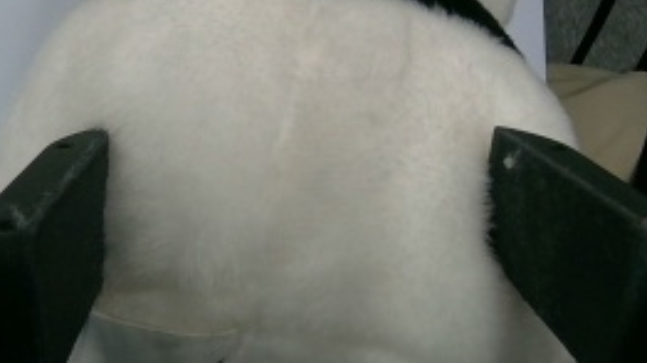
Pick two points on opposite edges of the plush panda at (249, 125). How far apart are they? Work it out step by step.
Real size ≈ 10.8 cm
Opposite edges: (3, 125), (569, 125)
Size in the image = 569 - 3 = 566 px
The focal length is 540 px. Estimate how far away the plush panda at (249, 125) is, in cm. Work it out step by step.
Distance from the camera = focal length × real size / size in the image = 540 × 10.8 / 566 = 10.3 cm
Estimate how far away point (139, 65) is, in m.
0.094
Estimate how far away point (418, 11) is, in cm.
10.2
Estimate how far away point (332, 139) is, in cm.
9.1
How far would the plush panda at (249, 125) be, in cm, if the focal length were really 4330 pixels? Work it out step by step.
Distance from the camera = focal length × real size / size in the image = 4330 × 10.8 / 566 = 82.6 cm
